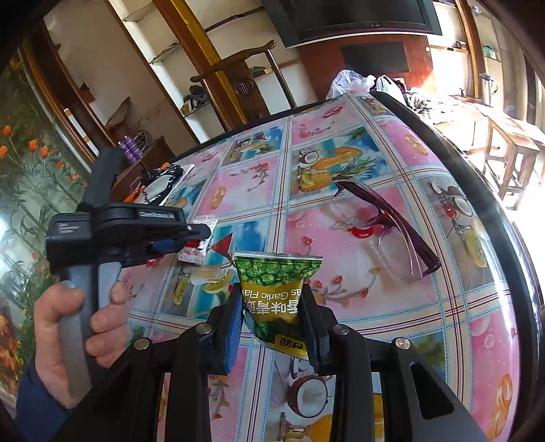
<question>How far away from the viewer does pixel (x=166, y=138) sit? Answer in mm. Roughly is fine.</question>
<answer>I'd estimate 1509 mm.</answer>
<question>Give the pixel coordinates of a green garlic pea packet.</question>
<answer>(x=278, y=289)</answer>
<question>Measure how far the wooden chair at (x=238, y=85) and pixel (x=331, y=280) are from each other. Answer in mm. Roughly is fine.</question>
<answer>roughly 1044 mm</answer>
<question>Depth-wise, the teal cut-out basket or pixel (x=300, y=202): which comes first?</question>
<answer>I can't see the teal cut-out basket here.</answer>
